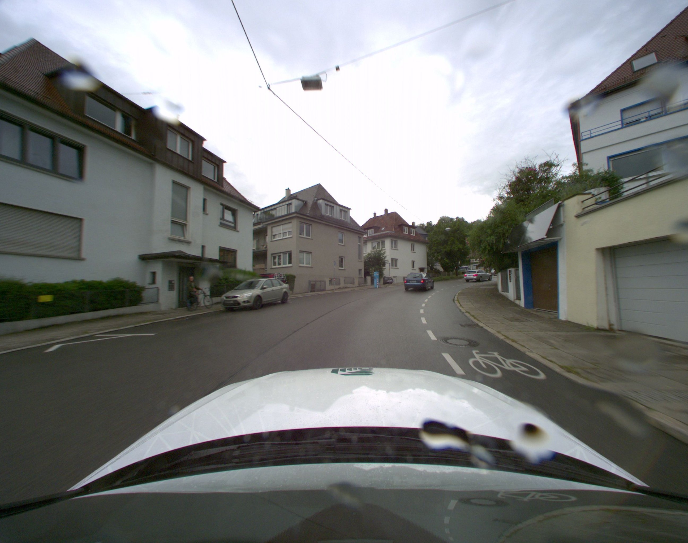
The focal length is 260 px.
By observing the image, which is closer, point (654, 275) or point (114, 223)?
point (654, 275)

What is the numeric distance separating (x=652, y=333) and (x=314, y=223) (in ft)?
84.9

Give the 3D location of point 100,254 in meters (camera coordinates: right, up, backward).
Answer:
(-10.47, 0.64, -10.88)

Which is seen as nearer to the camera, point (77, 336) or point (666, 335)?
point (666, 335)

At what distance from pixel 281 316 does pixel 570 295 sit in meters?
9.05

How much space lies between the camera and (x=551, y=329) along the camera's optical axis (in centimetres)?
638

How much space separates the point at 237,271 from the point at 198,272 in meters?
4.44

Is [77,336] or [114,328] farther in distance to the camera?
[114,328]

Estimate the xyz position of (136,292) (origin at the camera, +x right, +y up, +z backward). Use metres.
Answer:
(-9.48, -1.01, -11.50)

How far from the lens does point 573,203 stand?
7.27 metres

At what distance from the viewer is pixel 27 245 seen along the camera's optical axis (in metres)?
8.94

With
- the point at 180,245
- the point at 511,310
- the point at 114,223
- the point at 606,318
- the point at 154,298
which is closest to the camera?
the point at 606,318

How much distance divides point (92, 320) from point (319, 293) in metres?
15.1

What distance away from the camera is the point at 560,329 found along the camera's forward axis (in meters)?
6.42

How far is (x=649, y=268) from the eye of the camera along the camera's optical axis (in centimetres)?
555

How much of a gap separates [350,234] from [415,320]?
2610 centimetres

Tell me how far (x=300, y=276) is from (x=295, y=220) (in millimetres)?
5735

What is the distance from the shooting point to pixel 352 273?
33367 millimetres

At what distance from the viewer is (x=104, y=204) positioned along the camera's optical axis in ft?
36.4

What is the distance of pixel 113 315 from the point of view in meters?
10.3

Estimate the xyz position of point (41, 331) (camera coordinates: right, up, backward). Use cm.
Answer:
(-933, -184, -781)

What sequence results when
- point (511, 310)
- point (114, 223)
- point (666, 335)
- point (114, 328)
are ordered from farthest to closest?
1. point (114, 223)
2. point (511, 310)
3. point (114, 328)
4. point (666, 335)

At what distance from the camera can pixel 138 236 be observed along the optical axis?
40.6 ft
